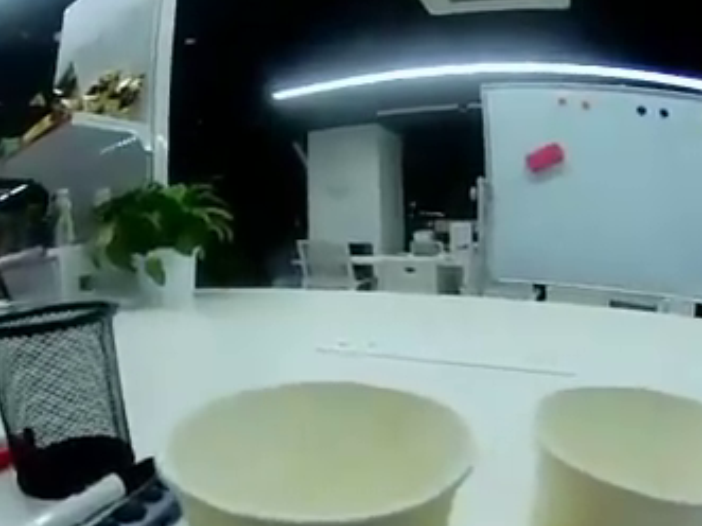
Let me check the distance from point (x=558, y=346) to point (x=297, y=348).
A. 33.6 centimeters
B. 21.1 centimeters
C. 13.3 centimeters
A. 33.6 centimeters
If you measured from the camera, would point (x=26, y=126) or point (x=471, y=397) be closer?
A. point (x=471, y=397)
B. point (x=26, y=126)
A. point (x=471, y=397)
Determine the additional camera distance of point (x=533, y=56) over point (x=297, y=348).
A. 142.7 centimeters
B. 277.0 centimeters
B. 277.0 centimeters
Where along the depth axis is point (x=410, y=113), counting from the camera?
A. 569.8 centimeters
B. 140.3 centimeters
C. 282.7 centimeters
A. 569.8 centimeters
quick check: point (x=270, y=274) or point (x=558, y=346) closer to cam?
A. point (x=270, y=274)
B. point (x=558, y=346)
B. point (x=558, y=346)
